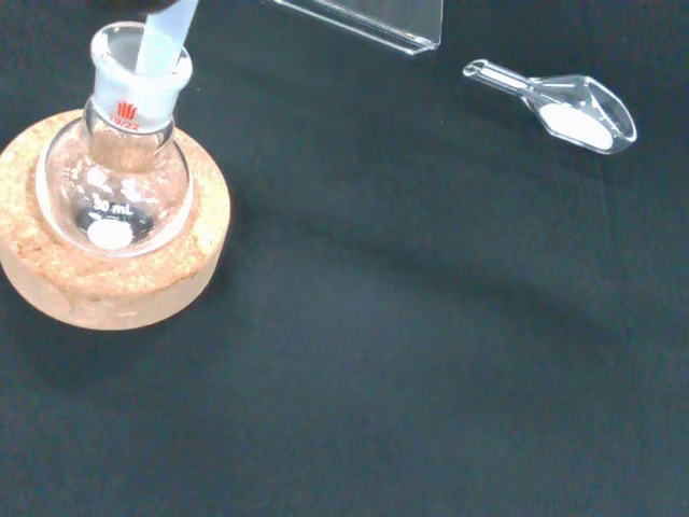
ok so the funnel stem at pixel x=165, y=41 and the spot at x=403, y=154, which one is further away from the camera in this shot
The spot at x=403, y=154 is more distant.
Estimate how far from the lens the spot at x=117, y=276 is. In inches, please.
It's roughly 8.4 inches from the lens.
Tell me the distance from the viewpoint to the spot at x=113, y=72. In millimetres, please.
Somewhere near 176 millimetres.
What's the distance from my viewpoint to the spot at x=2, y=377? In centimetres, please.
About 21.4 centimetres from the camera.
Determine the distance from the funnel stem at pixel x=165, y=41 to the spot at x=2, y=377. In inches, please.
roughly 4.7 inches
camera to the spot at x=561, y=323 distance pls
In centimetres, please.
Estimated at 30.9 centimetres.
